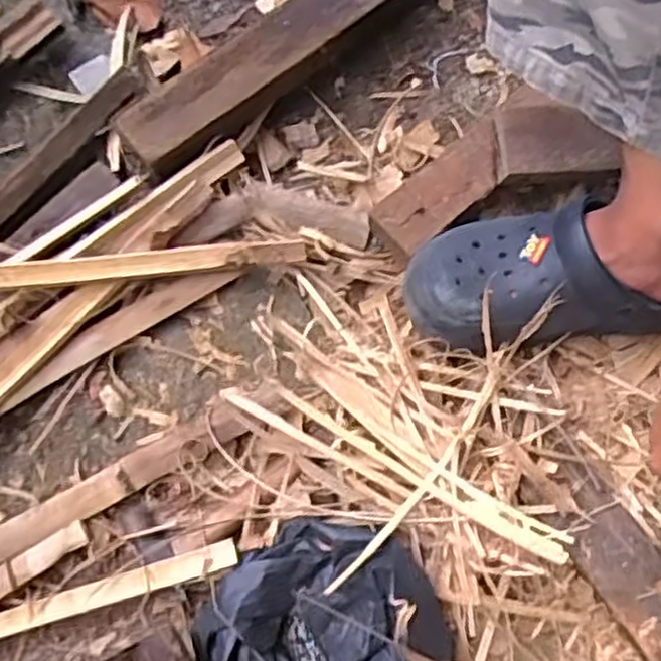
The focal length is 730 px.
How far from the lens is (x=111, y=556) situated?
0.620m

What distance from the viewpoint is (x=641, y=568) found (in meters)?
0.566

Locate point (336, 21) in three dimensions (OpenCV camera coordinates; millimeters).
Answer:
(10, -289, 687)

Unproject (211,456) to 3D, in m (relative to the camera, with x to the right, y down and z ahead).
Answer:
(-0.094, 0.104, 0.628)

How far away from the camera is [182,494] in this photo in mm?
626

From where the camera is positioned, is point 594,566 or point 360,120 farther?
point 360,120

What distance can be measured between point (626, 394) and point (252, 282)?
0.351 m

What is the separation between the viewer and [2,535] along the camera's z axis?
2.054 feet

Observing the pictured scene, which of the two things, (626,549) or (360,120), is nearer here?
(626,549)

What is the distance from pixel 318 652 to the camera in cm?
55.9

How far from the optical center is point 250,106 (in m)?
0.679

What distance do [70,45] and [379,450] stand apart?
0.497 metres

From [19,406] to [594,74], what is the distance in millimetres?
529

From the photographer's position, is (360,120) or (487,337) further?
(360,120)

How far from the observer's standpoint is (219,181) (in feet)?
2.230

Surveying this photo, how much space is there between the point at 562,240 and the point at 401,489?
0.787ft

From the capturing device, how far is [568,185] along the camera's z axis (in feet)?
2.209

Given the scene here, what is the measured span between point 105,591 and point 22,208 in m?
0.332

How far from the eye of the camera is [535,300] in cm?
57.9

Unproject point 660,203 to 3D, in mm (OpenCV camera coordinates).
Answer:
(257, -98, 538)

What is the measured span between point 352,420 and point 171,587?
0.614 feet
